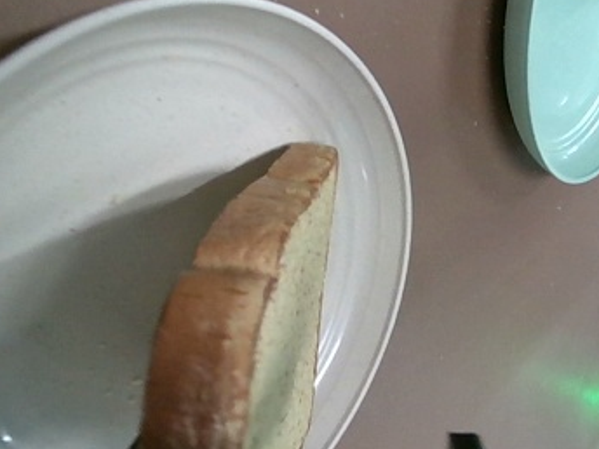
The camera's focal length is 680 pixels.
**Question:** How far is the spot at <594, 188> away from the spot at <37, 23>?
a) 213 mm b) 424 mm c) 843 mm
**Answer:** b

**Question:** Tell me how far into the scene the spot at <448, 56> sits, measured from the camera.
a) 151 mm b) 74 mm c) 307 mm
**Answer:** c

**Question:** Would you say the spot at <594, 188> or the spot at <37, 23> is farther from the camera?
a) the spot at <594, 188> b) the spot at <37, 23>
**Answer:** a

